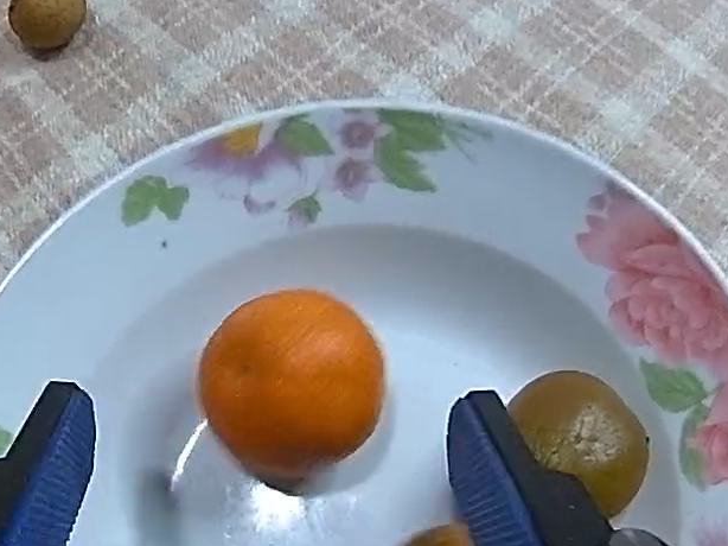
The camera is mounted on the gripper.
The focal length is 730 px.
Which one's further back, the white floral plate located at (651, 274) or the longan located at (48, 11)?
The longan.
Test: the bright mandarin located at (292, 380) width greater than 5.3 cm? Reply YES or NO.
NO.
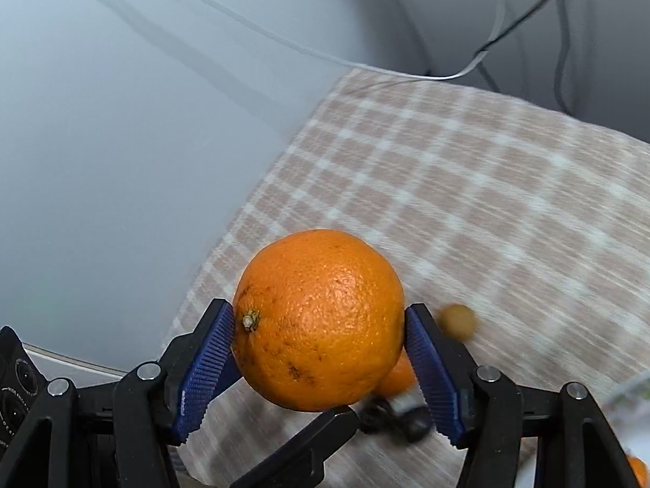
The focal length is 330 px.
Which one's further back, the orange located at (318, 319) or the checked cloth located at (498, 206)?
The checked cloth.
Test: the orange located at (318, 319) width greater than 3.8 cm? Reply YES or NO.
YES.
